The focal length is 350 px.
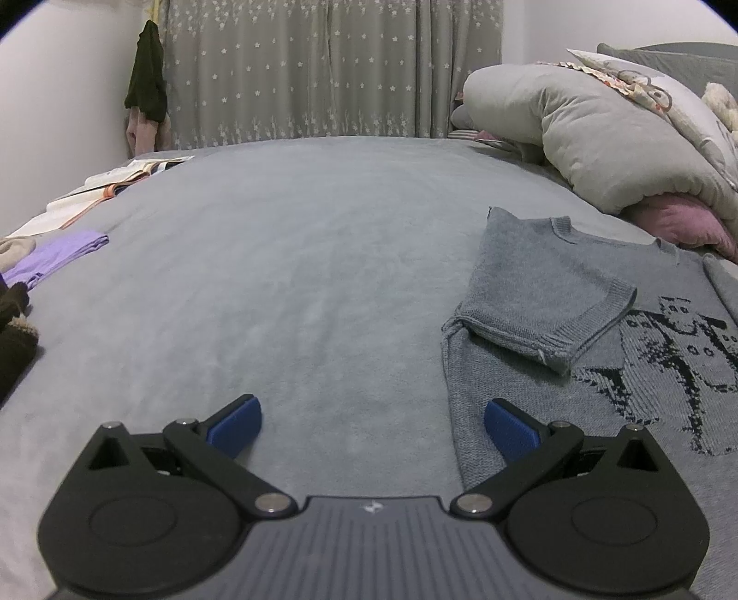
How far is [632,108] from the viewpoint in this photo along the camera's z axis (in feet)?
1.348

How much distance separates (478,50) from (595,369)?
2512mm

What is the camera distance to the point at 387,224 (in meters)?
0.342

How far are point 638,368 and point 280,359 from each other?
20.8 cm

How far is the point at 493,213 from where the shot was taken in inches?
12.69

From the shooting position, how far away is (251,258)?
27.5cm

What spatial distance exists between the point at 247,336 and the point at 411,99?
224.2 centimetres

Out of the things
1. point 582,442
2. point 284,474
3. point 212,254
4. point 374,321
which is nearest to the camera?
point 582,442

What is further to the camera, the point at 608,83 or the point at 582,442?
the point at 608,83

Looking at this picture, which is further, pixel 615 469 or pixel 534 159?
pixel 534 159

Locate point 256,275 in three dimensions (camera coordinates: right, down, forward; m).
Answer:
(-0.089, -0.034, 0.251)

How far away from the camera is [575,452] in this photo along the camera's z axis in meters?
0.077

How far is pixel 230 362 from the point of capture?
0.171 m

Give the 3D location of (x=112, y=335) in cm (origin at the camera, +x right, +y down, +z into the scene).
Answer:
(-17.9, 1.0, 18.6)

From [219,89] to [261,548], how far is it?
8.231 ft

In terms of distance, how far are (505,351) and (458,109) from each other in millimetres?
2250

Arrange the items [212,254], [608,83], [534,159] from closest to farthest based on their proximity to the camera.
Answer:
[212,254]
[608,83]
[534,159]

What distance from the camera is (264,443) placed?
131 mm

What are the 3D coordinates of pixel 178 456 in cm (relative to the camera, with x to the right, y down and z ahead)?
(-5.0, 3.5, 7.3)

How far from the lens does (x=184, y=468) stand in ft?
0.238

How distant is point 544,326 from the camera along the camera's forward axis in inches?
7.25

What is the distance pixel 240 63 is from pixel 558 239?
2.321 m

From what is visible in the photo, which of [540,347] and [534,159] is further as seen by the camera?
[534,159]
